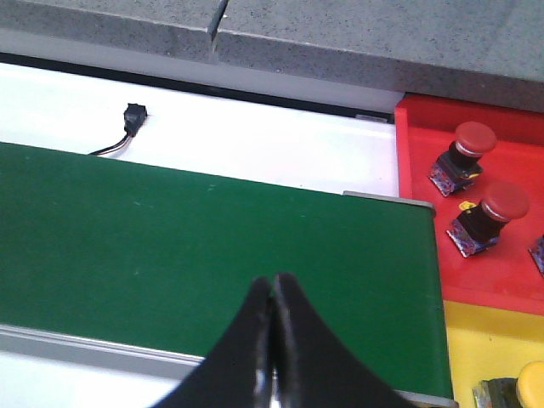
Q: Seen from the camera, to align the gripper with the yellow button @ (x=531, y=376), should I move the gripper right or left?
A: right
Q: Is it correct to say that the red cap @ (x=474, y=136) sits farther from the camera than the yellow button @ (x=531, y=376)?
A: yes
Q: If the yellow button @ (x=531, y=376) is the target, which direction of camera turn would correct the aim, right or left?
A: right
